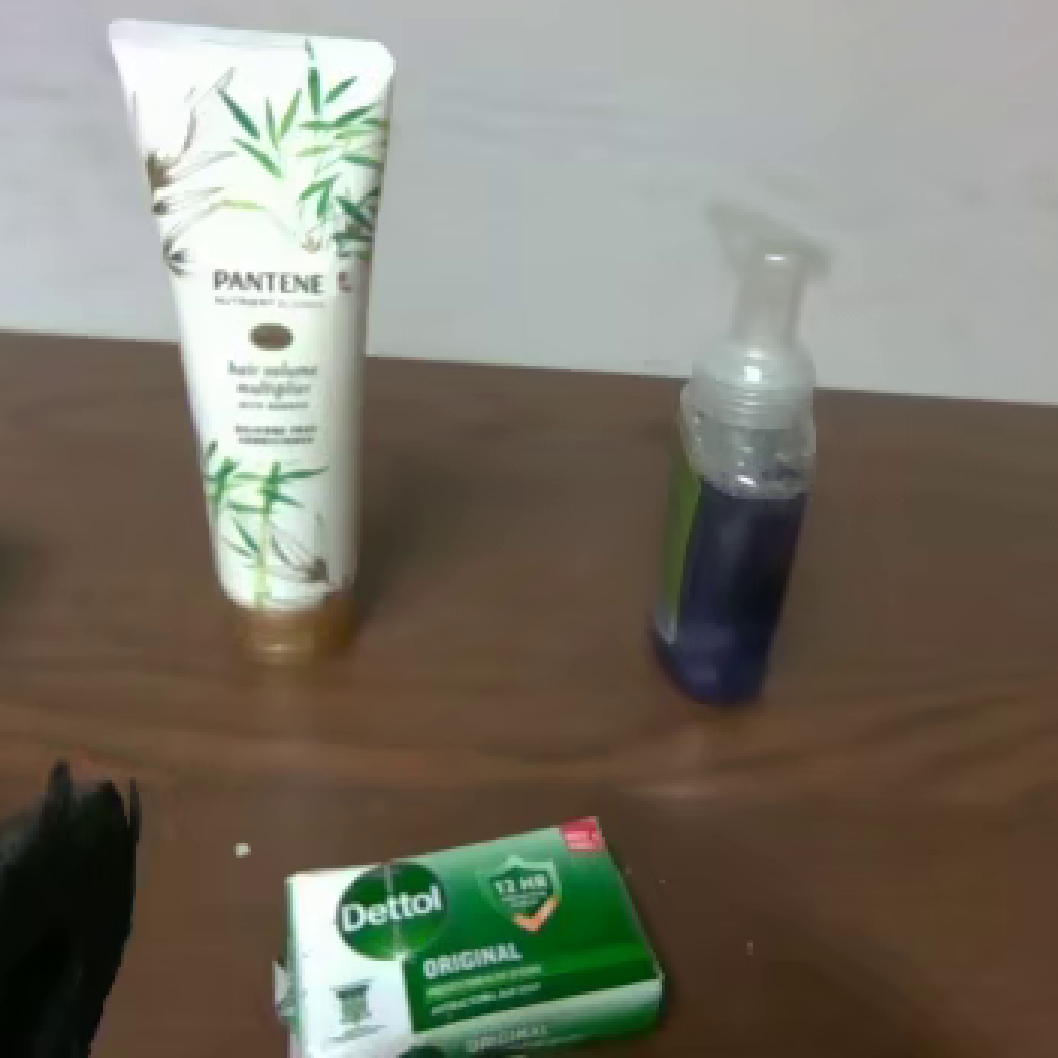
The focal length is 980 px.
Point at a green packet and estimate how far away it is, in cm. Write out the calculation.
Location: (470, 950)
Opposite edges: (287, 985), (635, 921)
Apparent size = sqrt((635 - 287)^2 + (985 - 921)^2) = 354 px
Real size: about 8.4 cm
Distance from the camera = focal length * real size / apparent size = 980 * 8.4 / 354 = 23.3 cm
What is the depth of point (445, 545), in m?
0.432
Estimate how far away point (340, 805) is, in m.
0.304
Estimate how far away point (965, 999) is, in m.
0.268
